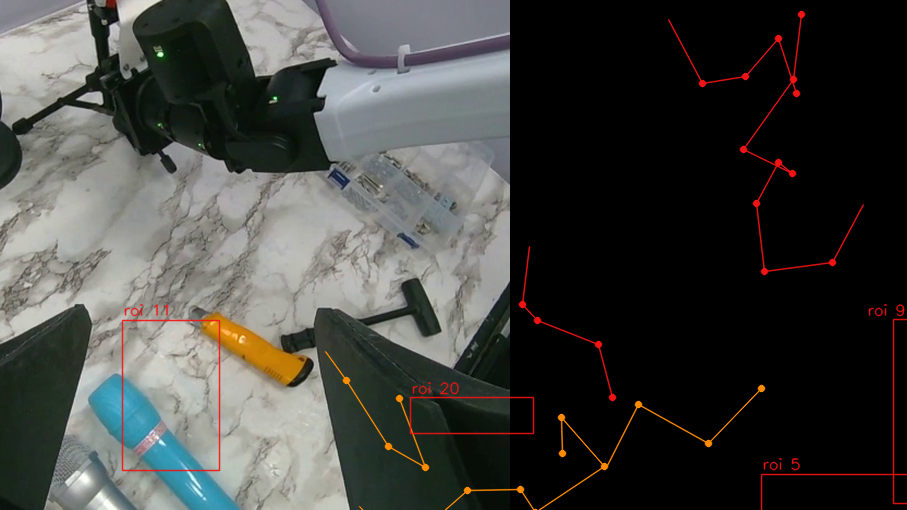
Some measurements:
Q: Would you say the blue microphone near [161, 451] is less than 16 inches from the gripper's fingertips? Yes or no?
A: Yes.
